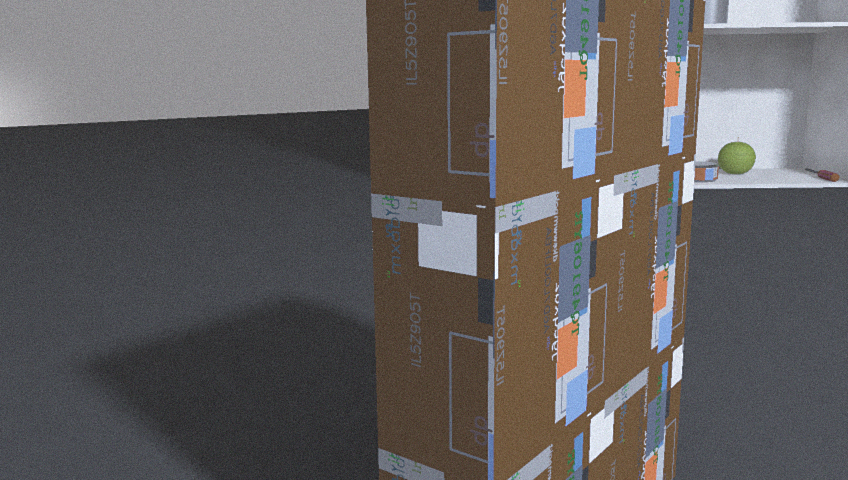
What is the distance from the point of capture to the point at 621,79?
30.8 cm

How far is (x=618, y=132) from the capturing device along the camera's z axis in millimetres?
312

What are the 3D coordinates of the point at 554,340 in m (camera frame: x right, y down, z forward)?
(0.050, 0.038, 0.287)

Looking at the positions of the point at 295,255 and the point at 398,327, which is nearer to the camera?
the point at 398,327

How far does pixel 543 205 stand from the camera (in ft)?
0.878

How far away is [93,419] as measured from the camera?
0.516m

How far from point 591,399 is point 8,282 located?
0.779 m

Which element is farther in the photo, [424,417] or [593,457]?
[593,457]

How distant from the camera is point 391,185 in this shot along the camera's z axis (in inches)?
10.52

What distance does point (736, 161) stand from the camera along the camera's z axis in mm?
1619

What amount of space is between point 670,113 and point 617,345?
0.113m

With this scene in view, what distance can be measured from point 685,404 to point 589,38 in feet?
1.097

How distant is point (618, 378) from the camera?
0.344 m

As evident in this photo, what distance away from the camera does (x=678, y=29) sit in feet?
1.155

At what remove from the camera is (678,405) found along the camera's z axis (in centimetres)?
42.1

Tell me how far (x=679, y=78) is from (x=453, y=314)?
182mm

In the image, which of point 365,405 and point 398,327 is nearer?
point 398,327

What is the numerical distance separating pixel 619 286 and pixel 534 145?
0.104 m

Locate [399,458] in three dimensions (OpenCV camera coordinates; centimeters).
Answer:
(-0.9, 8.4, 28.9)

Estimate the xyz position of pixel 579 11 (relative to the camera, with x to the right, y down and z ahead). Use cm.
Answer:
(5.6, -8.2, 27.2)

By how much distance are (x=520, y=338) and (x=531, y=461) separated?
0.173ft

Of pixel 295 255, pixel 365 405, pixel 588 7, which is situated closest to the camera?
pixel 588 7

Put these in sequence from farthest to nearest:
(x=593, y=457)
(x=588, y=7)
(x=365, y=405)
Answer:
1. (x=365, y=405)
2. (x=593, y=457)
3. (x=588, y=7)
